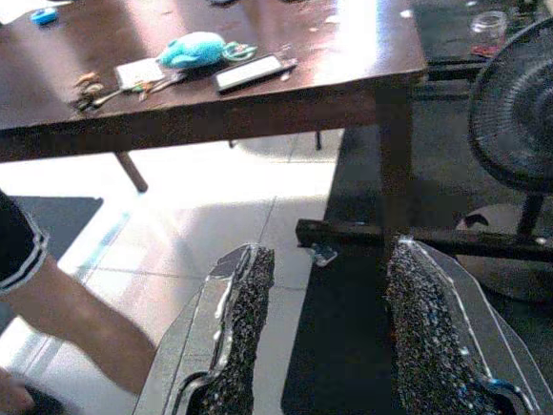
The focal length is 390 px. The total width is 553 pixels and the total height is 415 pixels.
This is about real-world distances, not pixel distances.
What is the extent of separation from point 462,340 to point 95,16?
1048 mm

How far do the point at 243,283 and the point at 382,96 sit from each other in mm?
420

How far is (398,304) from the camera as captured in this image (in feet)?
0.31

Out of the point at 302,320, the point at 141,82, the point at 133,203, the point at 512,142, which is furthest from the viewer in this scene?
the point at 133,203

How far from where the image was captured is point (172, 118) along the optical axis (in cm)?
52.1

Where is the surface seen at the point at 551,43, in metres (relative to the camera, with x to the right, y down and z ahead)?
(0.459, -0.274, 0.638)

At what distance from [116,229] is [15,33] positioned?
2.089ft

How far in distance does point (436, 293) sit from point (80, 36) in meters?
0.96

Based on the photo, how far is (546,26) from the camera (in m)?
0.63

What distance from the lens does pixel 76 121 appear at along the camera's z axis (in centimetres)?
54.7

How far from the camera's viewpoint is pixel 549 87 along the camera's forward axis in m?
0.66

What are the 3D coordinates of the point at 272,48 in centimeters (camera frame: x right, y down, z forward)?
(-0.6, -22.4, 55.0)

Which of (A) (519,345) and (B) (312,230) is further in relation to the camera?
(B) (312,230)

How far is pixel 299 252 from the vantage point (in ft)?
3.60

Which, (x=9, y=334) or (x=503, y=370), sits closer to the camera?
(x=503, y=370)

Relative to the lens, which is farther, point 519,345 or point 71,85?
point 71,85

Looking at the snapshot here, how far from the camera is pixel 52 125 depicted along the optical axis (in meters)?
0.56

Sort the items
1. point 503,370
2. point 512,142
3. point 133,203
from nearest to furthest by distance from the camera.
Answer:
point 503,370 → point 512,142 → point 133,203

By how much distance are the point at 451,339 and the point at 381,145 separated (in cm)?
46.4

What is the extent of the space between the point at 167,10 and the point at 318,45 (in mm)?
450

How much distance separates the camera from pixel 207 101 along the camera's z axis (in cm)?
49.4

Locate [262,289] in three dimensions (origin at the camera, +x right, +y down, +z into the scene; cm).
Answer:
(-0.3, 2.0, 9.8)

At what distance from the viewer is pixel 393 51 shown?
46.7 centimetres
